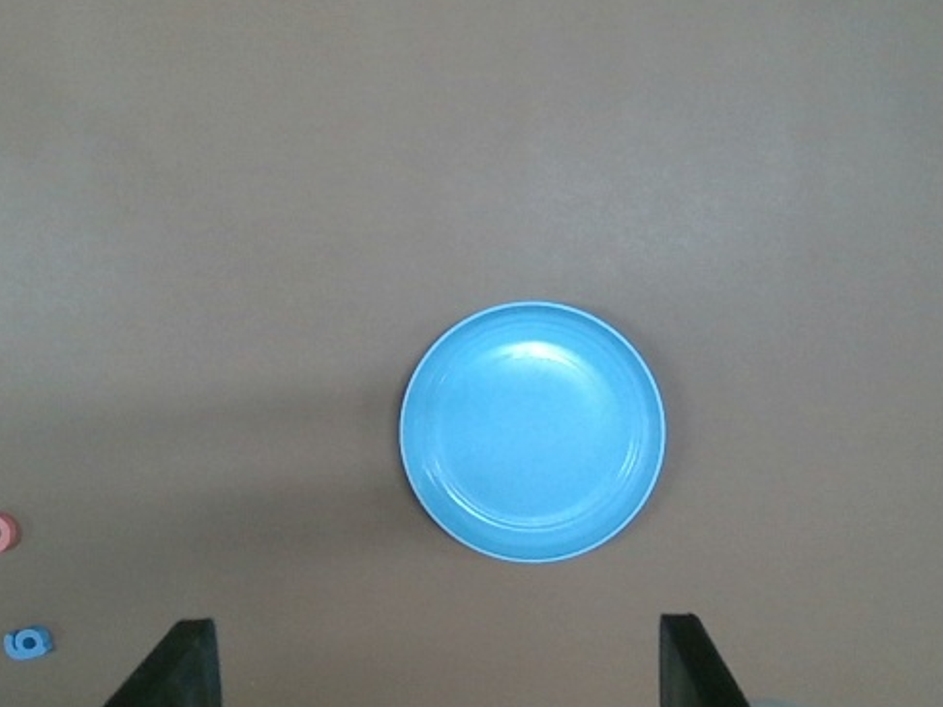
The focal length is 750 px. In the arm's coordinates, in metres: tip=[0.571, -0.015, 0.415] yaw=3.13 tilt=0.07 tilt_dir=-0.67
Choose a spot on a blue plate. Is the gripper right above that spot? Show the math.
Blue plate: at (531, 417)
Spot straight below the gripper: (502, 393)
Gap right in the picture ≈ 0.022 m
Gap up in the picture ≈ -0.019 m
Picture right, in the arm's axes = (cos(yaw), sin(yaw)) = (cos(3.13), sin(3.13)) = (-1.000, 0.012)
Picture up, in the arm's axes = (-sin(yaw), cos(yaw)) = (-0.012, -1.000)
Move = gap right * picture right + gap up * picture up = 0.022 * (-1.000, 0.012) + (-0.019) * (-0.012, -1.000) = (-0.022, 0.019) m
New position = tip + move = (0.571, -0.015) + (-0.022, 0.019) = (0.549, 0.004) m
Length of the move = sqrt((-0.022)^2 + 0.019^2) = 0.029 m
Lined up (within 0.02 m)? 0.029 >= 0.02, so no
